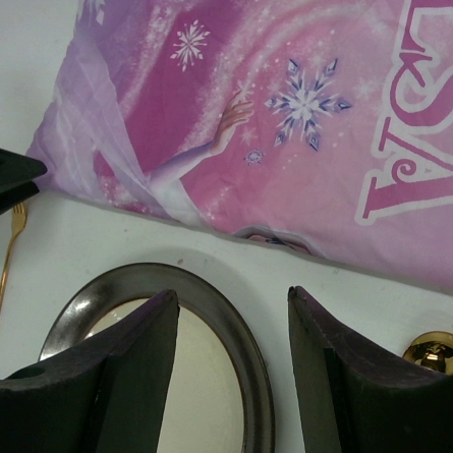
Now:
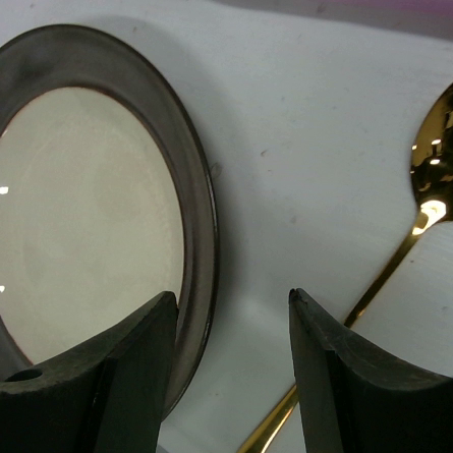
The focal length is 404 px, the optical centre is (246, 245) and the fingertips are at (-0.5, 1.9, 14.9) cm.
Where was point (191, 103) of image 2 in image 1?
[248, 317]
